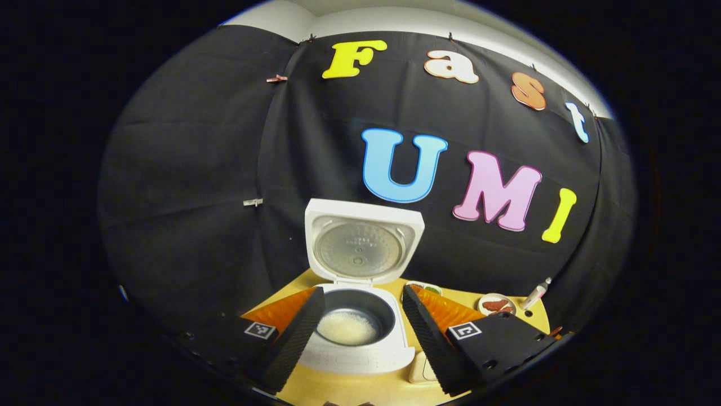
Operator: Tell me which of the spot at pixel (327, 135) and the spot at pixel (301, 303) sits nearer to the lens.
Robot: the spot at pixel (301, 303)
Operator: Please report the distance between the lens and the spot at pixel (440, 301). (Unit: cm)
Robot: roughly 10.5 centimetres
Operator: distance from camera to the spot at pixel (252, 265) in cm?
Robot: roughly 82.0 centimetres
Operator: what is distance between the spot at pixel (252, 265) and the spot at pixel (327, 135)
(Unit: cm)
Robot: roughly 86.0 centimetres
Operator: depth from camera for the spot at pixel (327, 82)
(Unit: cm)
Robot: roughly 63.4 centimetres
Operator: How much distance separates the camera from the spot at pixel (381, 149) in cm?
Robot: roughly 67.5 centimetres
